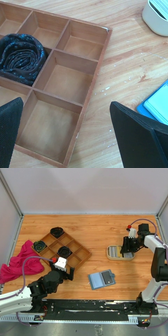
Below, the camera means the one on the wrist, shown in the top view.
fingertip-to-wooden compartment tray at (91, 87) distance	94 mm
